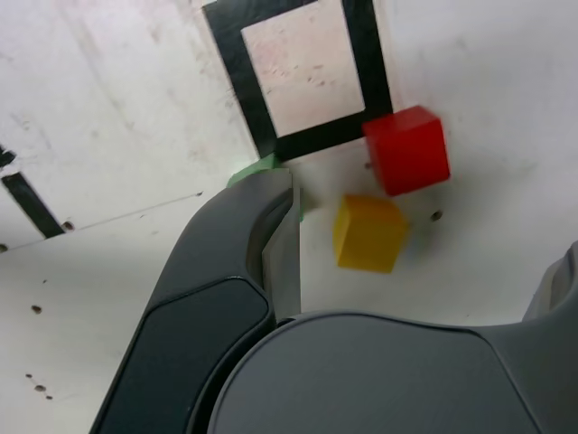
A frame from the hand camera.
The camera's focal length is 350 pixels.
The red cube located at (x=406, y=150) — depth in centimeters? Digits only.
20.5
When you look at this picture and think about how far things are from the camera, which would you say is nearer, the yellow cube located at (x=369, y=233) or the surface at (x=123, y=288)?
yellow cube located at (x=369, y=233)
From the camera's point of view, how much farther is the surface at (x=97, y=353) than the surface at (x=50, y=153) in centimeters? Digits only.
10.2
Estimate how far from the lens the surface at (x=52, y=344) is. [centimeters] Digits only.
35.4
